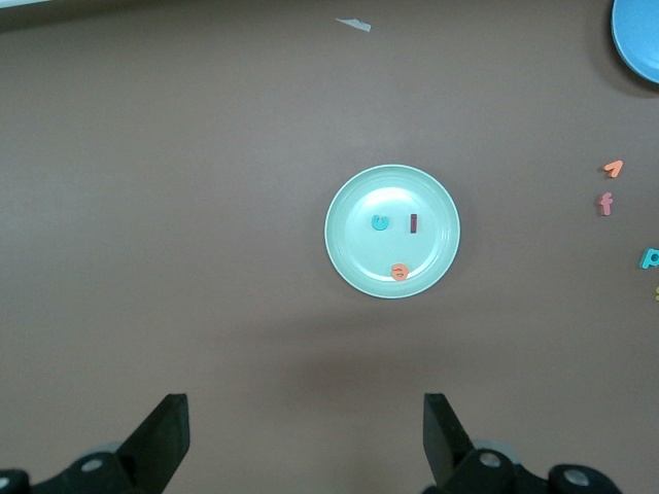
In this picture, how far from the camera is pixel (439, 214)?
59.3 cm
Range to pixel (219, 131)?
61.1 cm
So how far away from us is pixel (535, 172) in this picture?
59.0 cm
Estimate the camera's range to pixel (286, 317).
63.0 cm
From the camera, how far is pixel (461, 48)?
58.0 cm
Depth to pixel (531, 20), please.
57.1 cm
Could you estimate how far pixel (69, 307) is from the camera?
65.0 cm
